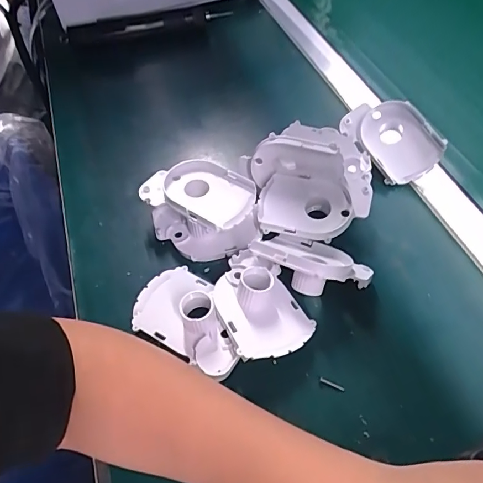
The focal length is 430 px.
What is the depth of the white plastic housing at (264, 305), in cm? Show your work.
Edge pixels: (230, 258), (292, 352)
Real span ≈ 9.2 cm
Apparent span = sqrt((292 - 230)^2 + (352 - 258)^2) = 113 px
Depth = focal length * real span / apparent span = 430 * 9.2 / 113 = 35.0 cm
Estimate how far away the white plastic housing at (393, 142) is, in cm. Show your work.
Edge pixels: (363, 103), (425, 174)
Real span ≈ 10.0 cm
Apparent span = sqrt((425 - 363)^2 + (174 - 103)^2) = 94 px
Depth = focal length * real span / apparent span = 430 * 10.0 / 94 = 45.7 cm
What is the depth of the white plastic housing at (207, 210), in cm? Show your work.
Edge pixels: (139, 195), (256, 195)
Real span ≈ 11.0 cm
Apparent span = 256 - 139 = 117 px
Depth = focal length * real span / apparent span = 430 * 11.0 / 117 = 40.4 cm
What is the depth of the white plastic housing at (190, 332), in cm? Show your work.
Edge pixels: (137, 296), (239, 357)
Real span ≈ 9.6 cm
Apparent span = sqrt((239 - 137)^2 + (357 - 296)^2) = 119 px
Depth = focal length * real span / apparent span = 430 * 9.6 / 119 = 34.7 cm
